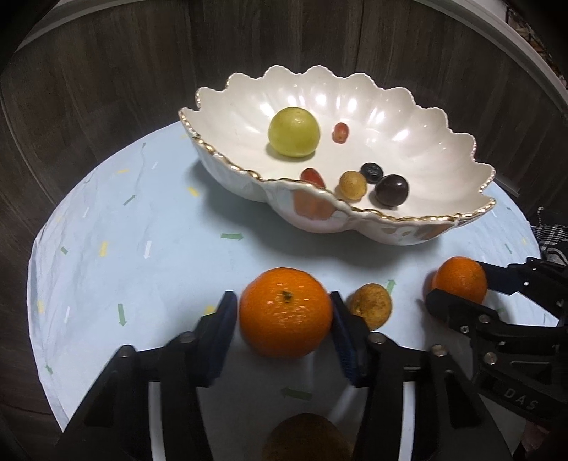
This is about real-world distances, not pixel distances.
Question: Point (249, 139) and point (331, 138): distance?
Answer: about 9.1cm

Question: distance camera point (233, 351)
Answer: about 10.8cm

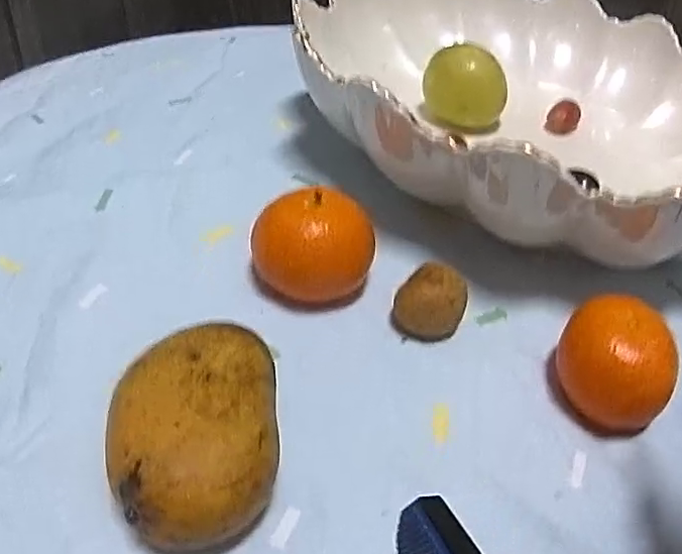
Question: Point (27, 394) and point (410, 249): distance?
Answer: about 16.3cm

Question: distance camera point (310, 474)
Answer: about 17.7cm

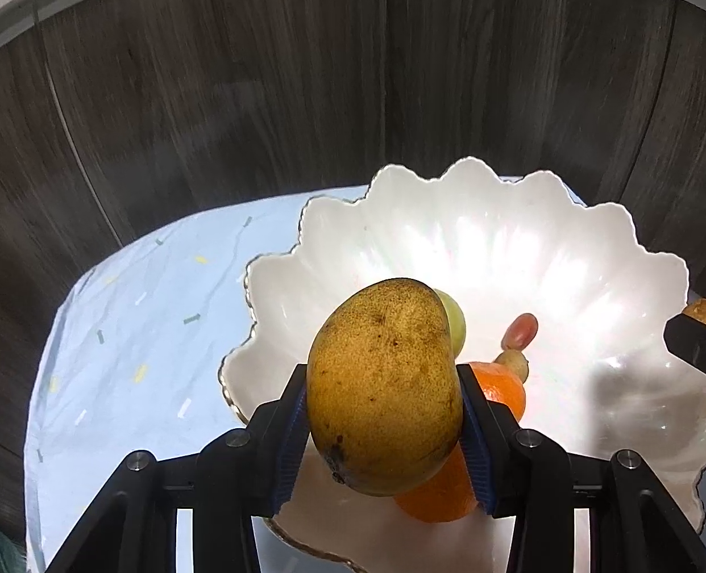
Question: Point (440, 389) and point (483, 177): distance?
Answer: about 19.9cm

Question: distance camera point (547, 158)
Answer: about 35.9cm

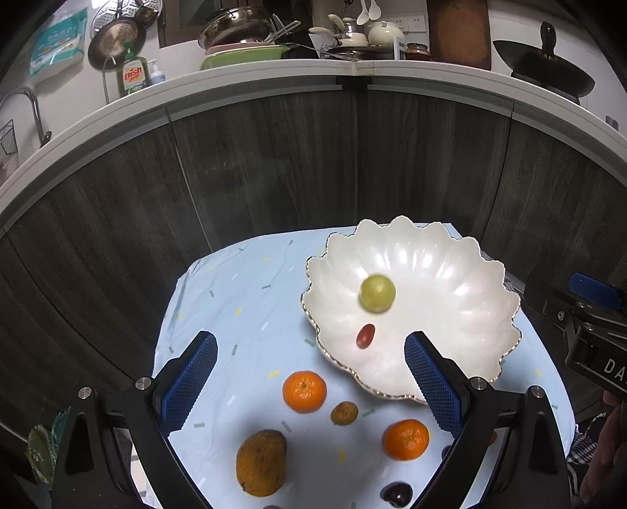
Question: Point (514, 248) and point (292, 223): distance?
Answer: about 52.2cm

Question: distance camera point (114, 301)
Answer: about 37.8cm

